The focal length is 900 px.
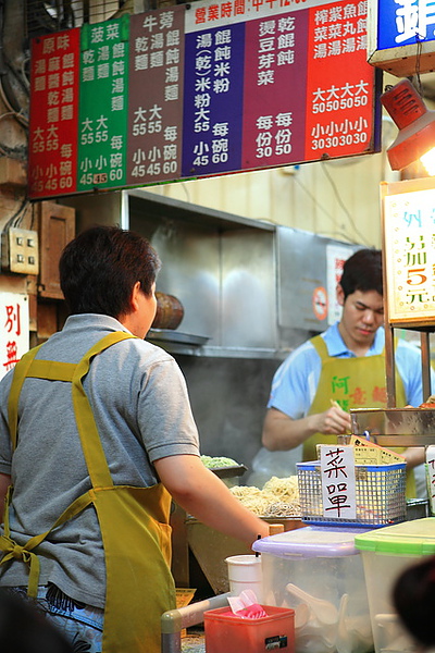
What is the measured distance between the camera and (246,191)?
6.78 meters

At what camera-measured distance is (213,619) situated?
7.27 ft

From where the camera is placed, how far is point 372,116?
138 inches

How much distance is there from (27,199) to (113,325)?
1982mm

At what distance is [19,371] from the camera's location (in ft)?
8.57

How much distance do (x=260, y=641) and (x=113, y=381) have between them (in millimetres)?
781

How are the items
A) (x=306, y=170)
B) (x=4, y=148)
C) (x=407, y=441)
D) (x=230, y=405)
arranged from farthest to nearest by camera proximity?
1. (x=306, y=170)
2. (x=230, y=405)
3. (x=4, y=148)
4. (x=407, y=441)

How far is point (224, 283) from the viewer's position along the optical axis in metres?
6.27

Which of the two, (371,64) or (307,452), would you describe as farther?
(307,452)

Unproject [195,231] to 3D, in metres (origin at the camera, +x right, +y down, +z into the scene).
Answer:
(-0.15, -0.64, 6.03)

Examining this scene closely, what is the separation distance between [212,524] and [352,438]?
518mm

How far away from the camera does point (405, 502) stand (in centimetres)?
262

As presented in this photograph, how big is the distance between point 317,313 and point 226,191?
112cm

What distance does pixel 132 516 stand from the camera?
2451 millimetres

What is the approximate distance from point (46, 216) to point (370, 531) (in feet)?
8.87

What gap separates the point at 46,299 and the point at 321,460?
235 cm

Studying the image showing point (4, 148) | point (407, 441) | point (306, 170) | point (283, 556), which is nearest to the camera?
point (283, 556)

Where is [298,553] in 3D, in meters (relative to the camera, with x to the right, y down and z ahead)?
(0.21, 0.58, 2.30)

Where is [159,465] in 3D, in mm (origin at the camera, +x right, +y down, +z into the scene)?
(-155, 370, 2398)

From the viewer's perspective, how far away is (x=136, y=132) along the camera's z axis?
4059mm

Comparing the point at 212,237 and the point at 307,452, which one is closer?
the point at 307,452

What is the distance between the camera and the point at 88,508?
243cm

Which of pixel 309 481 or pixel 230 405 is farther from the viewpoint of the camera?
pixel 230 405
